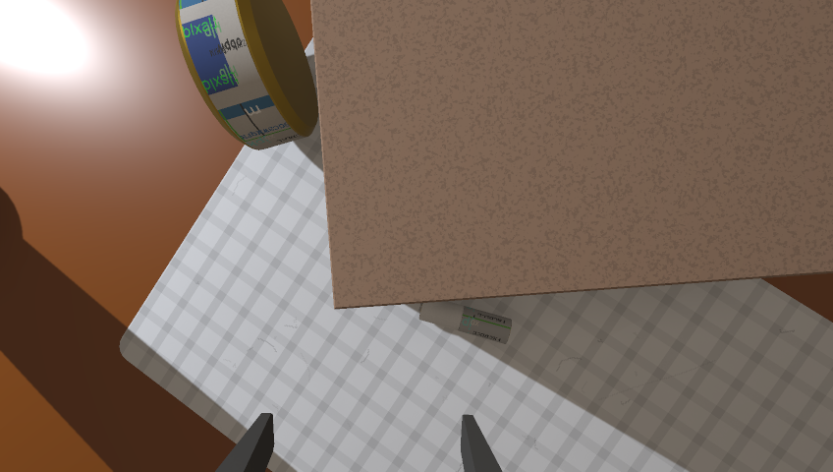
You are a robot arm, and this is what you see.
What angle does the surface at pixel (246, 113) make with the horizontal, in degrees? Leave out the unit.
57
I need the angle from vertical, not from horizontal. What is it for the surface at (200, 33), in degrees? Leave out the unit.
83
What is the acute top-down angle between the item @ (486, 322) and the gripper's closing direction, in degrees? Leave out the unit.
14
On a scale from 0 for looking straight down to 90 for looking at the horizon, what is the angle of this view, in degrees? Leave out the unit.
6
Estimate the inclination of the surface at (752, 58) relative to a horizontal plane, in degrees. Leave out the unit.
0
